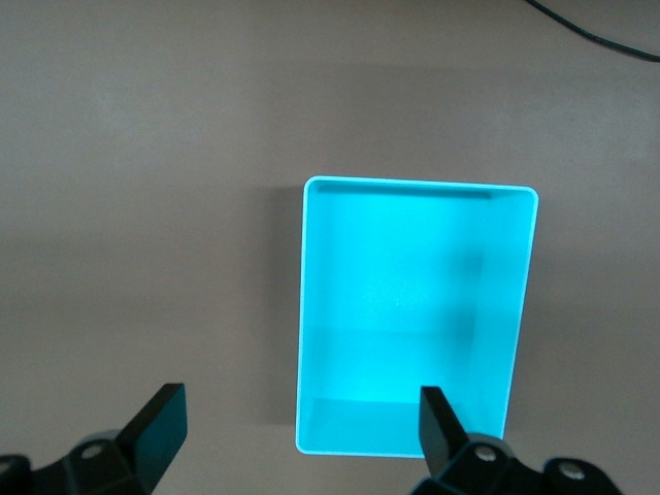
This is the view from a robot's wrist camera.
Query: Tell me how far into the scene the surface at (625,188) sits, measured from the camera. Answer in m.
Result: Around 0.490 meters.
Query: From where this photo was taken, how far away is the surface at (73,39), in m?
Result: It's roughly 0.462 meters from the lens.
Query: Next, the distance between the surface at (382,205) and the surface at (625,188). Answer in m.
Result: Roughly 0.302 meters.
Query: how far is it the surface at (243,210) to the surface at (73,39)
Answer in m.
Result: Straight line: 0.278 meters.
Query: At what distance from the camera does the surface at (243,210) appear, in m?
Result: The camera is 0.496 meters from the surface at (243,210).
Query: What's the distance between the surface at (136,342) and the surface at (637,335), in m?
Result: roughly 0.663 meters
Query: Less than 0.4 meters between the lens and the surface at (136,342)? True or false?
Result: false
